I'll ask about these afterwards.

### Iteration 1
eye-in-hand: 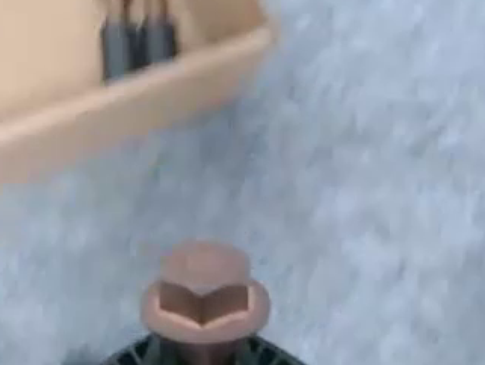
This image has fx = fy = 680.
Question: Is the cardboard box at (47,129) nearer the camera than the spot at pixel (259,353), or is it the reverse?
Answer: the spot at pixel (259,353)

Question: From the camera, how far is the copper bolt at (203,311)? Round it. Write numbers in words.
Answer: twelve centimetres

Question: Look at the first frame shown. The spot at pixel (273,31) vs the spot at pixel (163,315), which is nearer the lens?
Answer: the spot at pixel (163,315)


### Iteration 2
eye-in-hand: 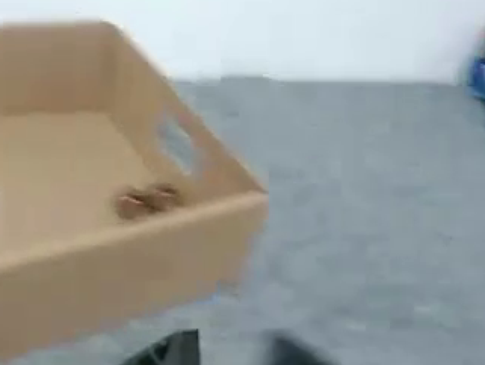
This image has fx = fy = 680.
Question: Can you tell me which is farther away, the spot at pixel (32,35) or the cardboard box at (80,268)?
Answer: the spot at pixel (32,35)

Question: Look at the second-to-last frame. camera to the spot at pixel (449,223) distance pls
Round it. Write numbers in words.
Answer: thirty-seven centimetres

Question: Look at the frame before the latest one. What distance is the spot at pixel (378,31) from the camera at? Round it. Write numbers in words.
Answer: thirty-nine centimetres

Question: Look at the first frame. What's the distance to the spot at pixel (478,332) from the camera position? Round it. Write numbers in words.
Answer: thirty-five centimetres

